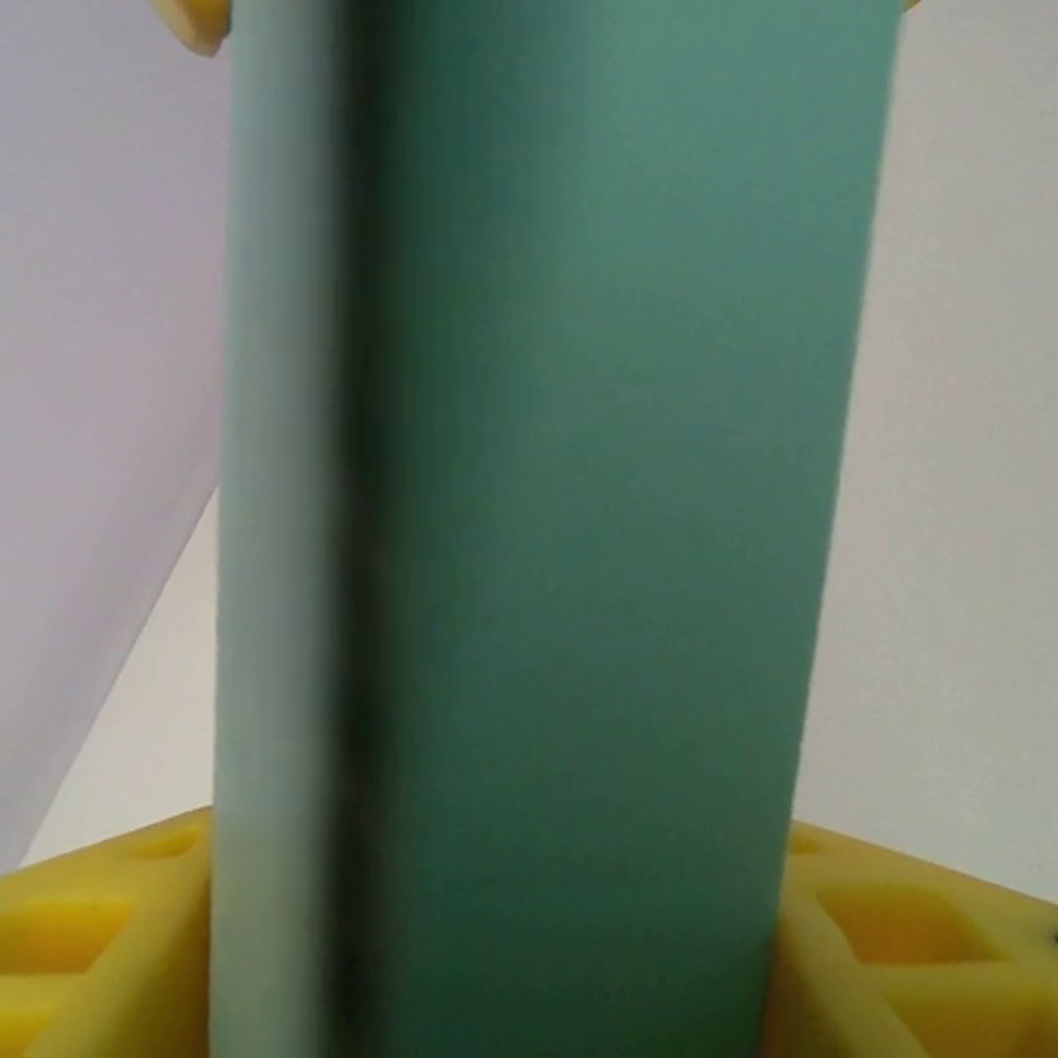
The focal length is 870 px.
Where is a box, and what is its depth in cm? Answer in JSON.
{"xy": [578, 549], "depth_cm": 5.7}
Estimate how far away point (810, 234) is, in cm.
5.7
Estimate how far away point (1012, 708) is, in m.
0.198
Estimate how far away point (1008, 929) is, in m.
0.063
